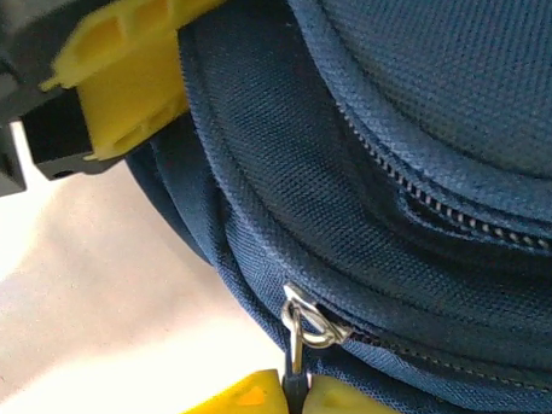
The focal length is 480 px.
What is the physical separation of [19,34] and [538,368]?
0.103 metres

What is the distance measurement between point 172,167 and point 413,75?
0.095 m

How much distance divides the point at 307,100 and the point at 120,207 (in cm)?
19.9

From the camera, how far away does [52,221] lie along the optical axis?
298 millimetres

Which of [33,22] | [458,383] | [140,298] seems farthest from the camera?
[140,298]

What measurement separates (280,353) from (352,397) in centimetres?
13.9

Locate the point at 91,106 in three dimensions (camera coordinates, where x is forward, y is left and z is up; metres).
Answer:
(0.135, 0.051, 0.028)

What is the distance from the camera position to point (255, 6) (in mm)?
105

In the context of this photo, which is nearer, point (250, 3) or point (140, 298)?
point (250, 3)

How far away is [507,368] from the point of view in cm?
8.3

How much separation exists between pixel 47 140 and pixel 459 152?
11.1 cm

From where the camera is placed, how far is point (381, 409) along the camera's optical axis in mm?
75

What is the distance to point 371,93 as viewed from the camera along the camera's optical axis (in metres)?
0.083

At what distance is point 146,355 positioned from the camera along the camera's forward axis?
0.826 ft

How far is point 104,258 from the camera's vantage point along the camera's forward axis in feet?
0.898

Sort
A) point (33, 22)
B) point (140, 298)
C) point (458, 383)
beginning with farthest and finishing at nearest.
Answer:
point (140, 298), point (458, 383), point (33, 22)

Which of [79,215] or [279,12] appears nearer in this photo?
[279,12]

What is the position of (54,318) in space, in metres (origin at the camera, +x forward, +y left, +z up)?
(0.288, 0.135, -0.068)

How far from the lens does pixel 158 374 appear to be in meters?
0.246

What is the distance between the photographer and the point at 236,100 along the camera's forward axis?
3.87 inches

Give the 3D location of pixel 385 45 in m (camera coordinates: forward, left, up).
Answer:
(0.083, -0.019, 0.028)

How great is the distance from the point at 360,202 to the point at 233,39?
44mm
